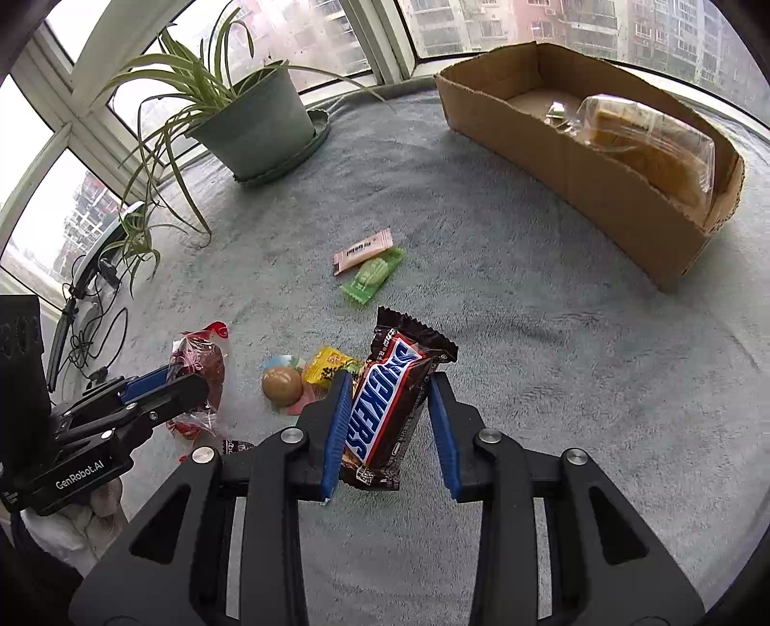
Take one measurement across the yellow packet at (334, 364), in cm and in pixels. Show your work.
Physical size ≈ 2.4 cm
Edges: (324, 387), (341, 352)
Size in the image = √((341 − 324)² + (387 − 352)²) = 39 px
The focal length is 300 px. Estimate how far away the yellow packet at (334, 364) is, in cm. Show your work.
Depth = focal length × physical size ÷ size in the image = 300 × 2.4 ÷ 39 = 18.5 cm
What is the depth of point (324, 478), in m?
0.066
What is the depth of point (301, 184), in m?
0.290
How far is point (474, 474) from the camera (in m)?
0.066
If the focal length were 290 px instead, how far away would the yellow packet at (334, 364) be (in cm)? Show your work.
Depth = focal length × physical size ÷ size in the image = 290 × 2.4 ÷ 39 = 17.8 cm
